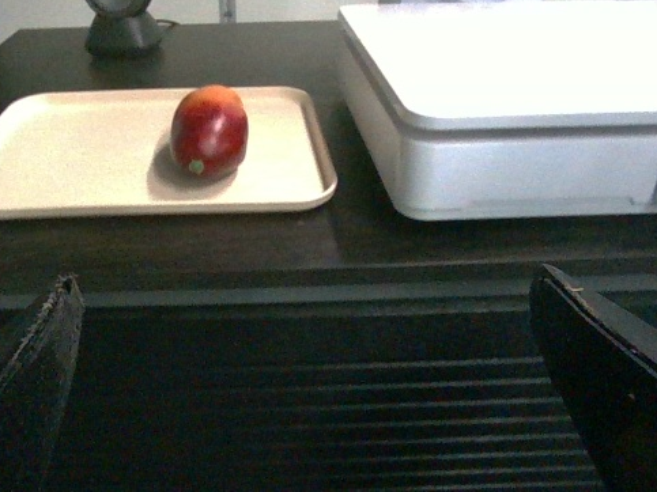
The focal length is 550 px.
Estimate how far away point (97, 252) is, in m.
0.36
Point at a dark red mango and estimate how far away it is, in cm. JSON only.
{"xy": [210, 131], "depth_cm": 40.8}
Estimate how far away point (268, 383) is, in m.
0.38
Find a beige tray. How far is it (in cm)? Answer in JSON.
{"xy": [52, 159], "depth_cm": 47.4}
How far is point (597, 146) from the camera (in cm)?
33.2
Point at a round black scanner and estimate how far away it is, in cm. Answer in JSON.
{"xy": [121, 2], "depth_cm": 70.1}
